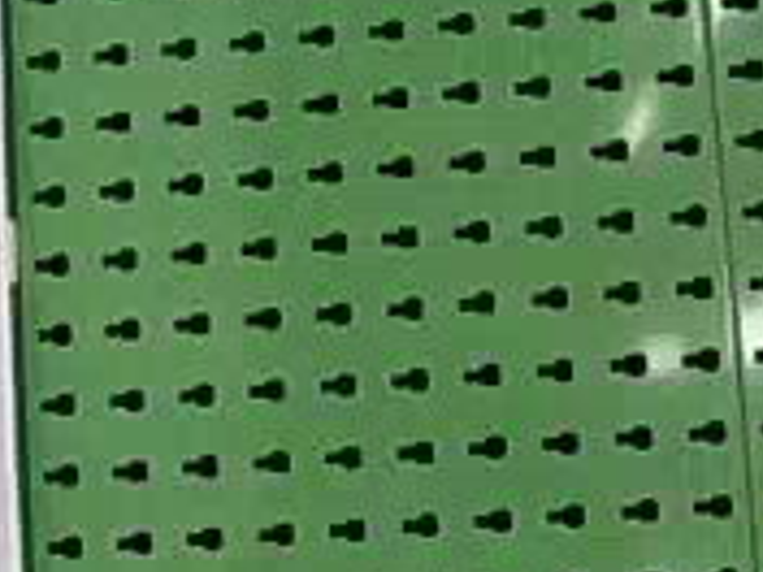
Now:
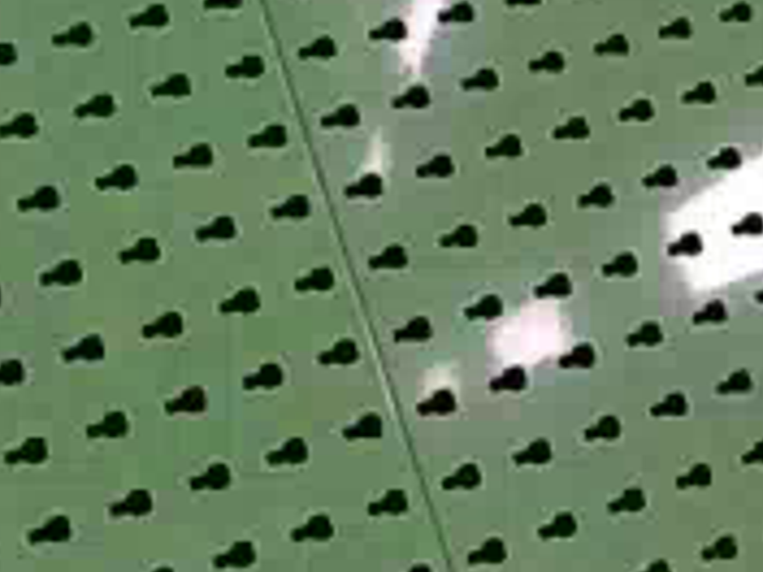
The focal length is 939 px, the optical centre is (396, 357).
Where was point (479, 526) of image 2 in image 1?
[727, 477]
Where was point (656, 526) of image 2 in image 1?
out of view
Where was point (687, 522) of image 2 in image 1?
out of view
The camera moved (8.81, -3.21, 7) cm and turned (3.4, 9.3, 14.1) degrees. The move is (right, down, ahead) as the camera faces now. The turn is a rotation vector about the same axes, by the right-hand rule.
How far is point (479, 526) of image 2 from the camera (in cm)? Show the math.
Same point in image 1: (727, 477)
Lens distortion: small
With the camera's turn undone = (727, 477) rotated by (-3.4, -9.3, -14.1) degrees = (591, 464)
Shift in x = 591 − 479 = 112 px
Pixels from centre = 591 − 396 = 195 px
Depth = (focal length × move right − pixels from centre × move ahead) ÷ shift = (939 × 8.81 − 195 × 7) ÷ 112 = (8272.59 − 1365) ÷ 112 = 6907.59 ÷ 112 = 61.7 cm
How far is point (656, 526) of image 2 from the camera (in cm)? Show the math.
Same point in image 1: out of view, so can't triangulate
Depth by eye ≈ 62.1 cm
